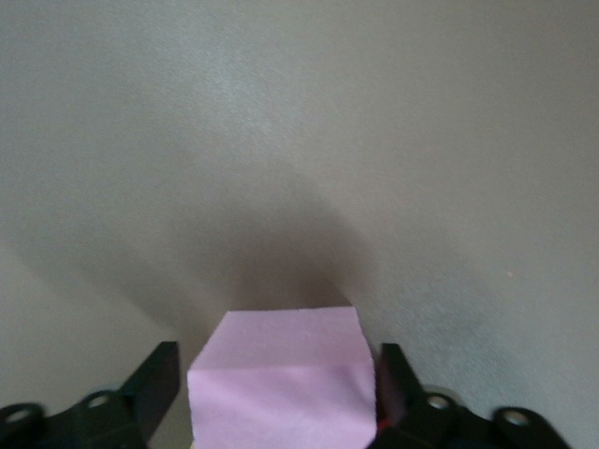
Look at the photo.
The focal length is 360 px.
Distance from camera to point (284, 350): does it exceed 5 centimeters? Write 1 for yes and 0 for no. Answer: 1
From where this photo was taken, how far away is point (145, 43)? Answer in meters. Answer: 0.164
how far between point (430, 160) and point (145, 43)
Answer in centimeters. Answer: 14.1
